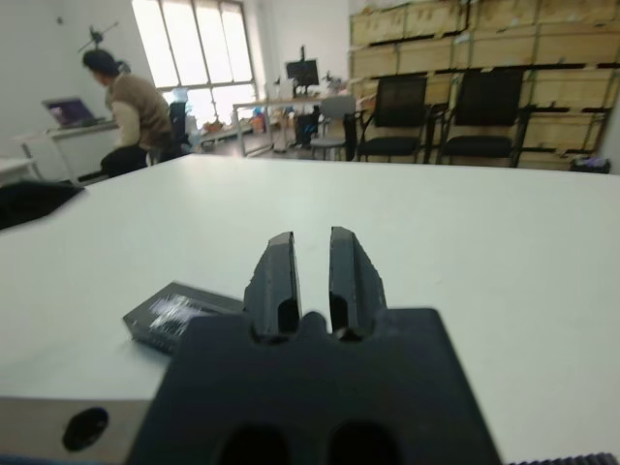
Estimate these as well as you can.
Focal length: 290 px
Estimate how far from the lens the box at <175, 315> is. Report lengths in centimetres.
24.1 cm.

